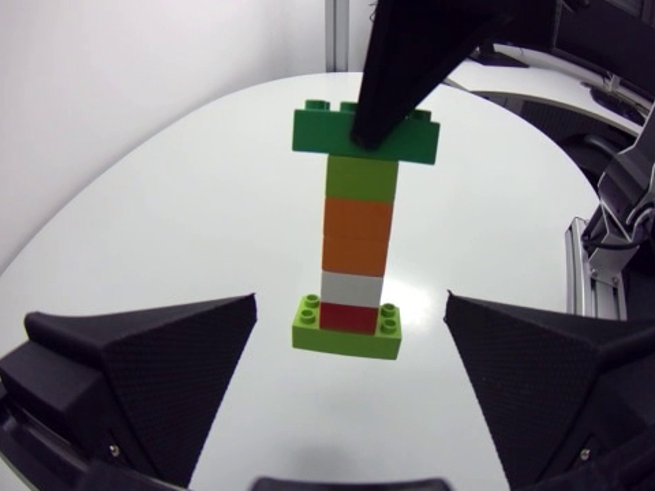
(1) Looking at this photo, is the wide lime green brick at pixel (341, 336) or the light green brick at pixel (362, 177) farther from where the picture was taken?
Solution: the wide lime green brick
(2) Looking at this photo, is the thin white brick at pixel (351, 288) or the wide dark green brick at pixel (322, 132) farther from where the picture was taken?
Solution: the thin white brick
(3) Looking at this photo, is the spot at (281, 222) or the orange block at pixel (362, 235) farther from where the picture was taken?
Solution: the spot at (281, 222)
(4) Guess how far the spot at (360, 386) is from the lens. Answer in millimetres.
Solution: 271 mm
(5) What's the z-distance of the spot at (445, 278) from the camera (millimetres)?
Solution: 345 mm
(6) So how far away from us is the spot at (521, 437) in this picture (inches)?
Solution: 2.3 in
